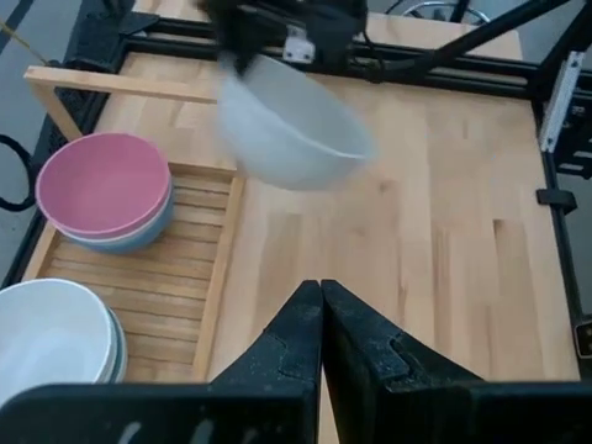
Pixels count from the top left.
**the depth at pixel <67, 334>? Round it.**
Estimated at 42cm.

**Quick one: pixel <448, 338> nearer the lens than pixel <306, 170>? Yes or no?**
No.

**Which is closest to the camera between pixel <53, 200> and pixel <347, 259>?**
Pixel <53, 200>, by the look of it.

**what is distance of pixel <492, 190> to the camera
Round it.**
Close to 62cm.

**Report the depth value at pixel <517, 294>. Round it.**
Looks like 55cm.

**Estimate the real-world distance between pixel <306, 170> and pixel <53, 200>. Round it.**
~32cm

